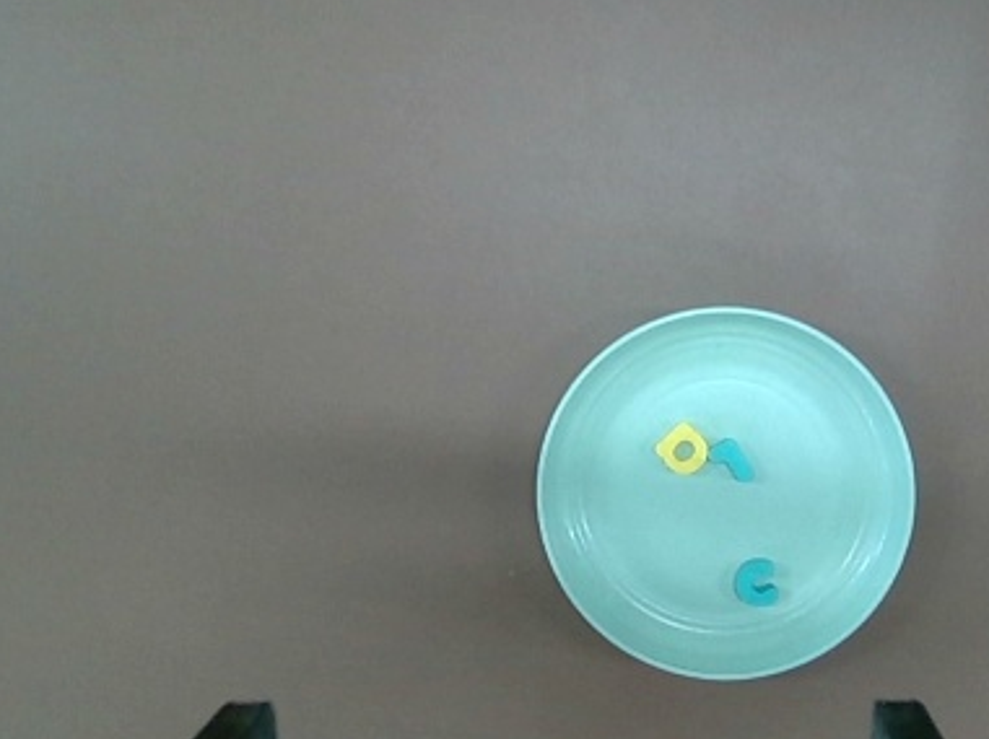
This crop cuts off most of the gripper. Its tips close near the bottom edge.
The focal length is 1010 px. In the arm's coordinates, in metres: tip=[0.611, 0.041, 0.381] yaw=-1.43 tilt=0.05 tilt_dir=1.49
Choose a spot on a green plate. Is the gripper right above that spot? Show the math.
Green plate: at (808, 493)
Where the gripper would land: (655, 403)
Offset right in the image ≈ 0.083 m
Offset up in the image ≈ -0.051 m
Image right, in the arm's axes = (cos(yaw), sin(yaw)) = (cos(-1.43), sin(-1.43)) = (0.140, -0.990)
Image up, in the arm's axes = (-sin(yaw), cos(yaw)) = (0.990, 0.140)
Move = offset right · image right + offset up · image up = 0.083 · (0.140, -0.990) + (-0.051) · (0.990, 0.140) = (-0.039, -0.089) m
Target = tip + move = (0.611, 0.041) + (-0.039, -0.089) = (0.572, -0.048) m
Length of the move = √((-0.039)² + (-0.089)²) = 0.097 m
Lined up (within 0.02 m)? 0.097 ≥ 0.02, so no
